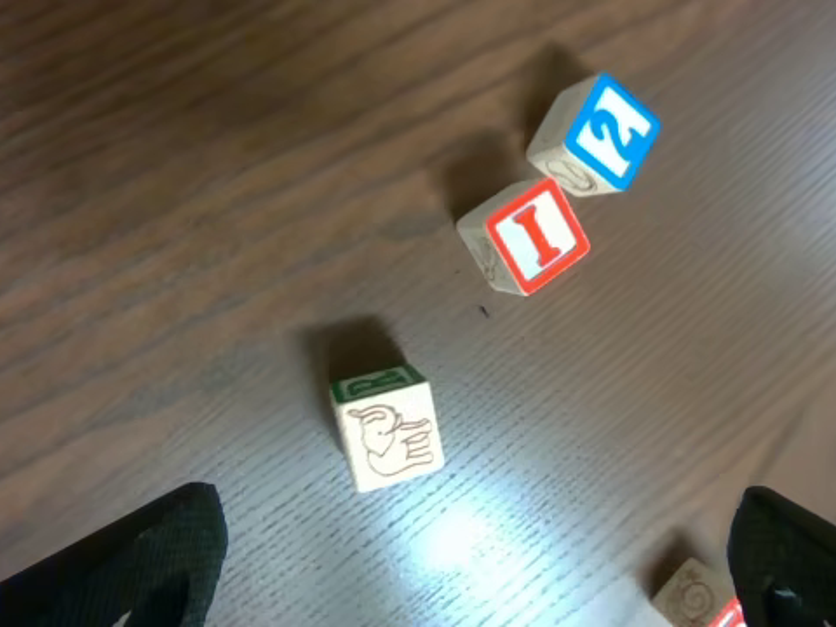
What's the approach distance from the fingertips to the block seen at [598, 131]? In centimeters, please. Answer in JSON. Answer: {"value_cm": 12.7}
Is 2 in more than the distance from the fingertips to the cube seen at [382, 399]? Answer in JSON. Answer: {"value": false}
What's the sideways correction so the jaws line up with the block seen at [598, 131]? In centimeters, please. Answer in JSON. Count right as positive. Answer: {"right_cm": 4.3}
